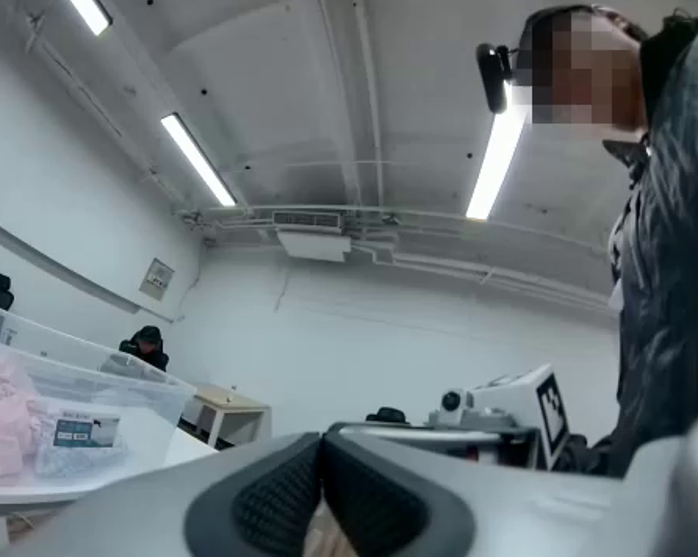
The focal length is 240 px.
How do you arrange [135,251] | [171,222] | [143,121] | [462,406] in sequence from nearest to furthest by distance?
[462,406], [143,121], [135,251], [171,222]

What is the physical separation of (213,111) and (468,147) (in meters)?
2.675

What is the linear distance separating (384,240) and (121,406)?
2.865 m

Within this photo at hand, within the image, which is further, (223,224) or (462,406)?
(223,224)

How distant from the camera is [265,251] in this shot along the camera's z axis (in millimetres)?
3708

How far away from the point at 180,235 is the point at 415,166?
354.2 centimetres

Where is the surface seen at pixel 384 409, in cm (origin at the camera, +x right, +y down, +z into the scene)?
(41.5, 140.7, 233.5)

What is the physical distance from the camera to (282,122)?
88.10 inches

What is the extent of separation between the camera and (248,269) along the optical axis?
3571 mm

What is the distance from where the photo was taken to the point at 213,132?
2325 millimetres

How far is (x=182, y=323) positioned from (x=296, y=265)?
212.4 cm

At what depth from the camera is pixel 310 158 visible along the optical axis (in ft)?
8.616

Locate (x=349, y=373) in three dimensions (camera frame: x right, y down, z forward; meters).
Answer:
(0.027, 1.147, 2.724)

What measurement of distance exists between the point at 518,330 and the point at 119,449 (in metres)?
3.747

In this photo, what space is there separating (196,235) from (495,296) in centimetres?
475.0

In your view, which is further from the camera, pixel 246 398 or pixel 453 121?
pixel 246 398

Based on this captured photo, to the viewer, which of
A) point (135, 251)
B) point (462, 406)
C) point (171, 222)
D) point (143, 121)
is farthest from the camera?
point (171, 222)

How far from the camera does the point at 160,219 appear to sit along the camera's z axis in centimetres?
287.2

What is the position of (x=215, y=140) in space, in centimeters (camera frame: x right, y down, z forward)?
(-153.8, -172.8, 242.1)

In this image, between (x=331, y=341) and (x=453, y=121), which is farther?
(x=331, y=341)

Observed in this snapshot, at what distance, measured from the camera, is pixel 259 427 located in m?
2.410

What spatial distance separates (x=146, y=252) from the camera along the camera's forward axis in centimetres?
268.3

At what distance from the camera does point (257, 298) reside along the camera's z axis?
3.318 meters
